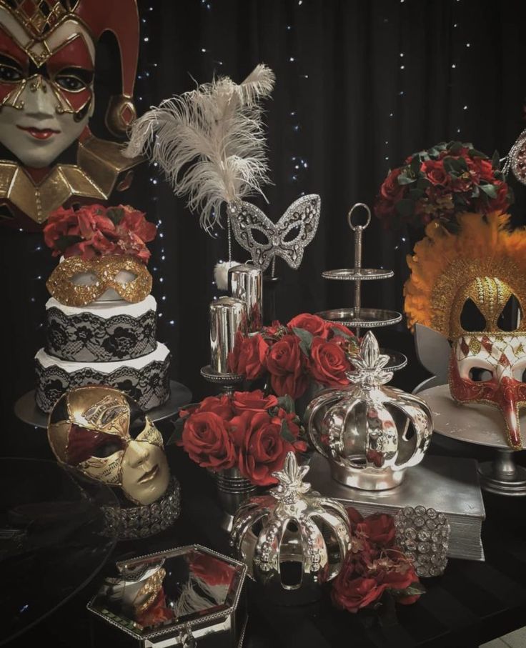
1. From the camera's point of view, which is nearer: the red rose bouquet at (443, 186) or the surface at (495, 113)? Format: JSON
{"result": "red rose bouquet at (443, 186)"}
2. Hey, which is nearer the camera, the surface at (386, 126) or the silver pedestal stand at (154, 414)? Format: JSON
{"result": "silver pedestal stand at (154, 414)"}
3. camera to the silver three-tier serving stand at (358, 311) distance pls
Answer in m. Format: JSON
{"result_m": 1.70}
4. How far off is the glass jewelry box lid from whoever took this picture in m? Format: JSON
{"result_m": 1.08}
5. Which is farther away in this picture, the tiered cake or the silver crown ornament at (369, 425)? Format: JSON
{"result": "tiered cake"}
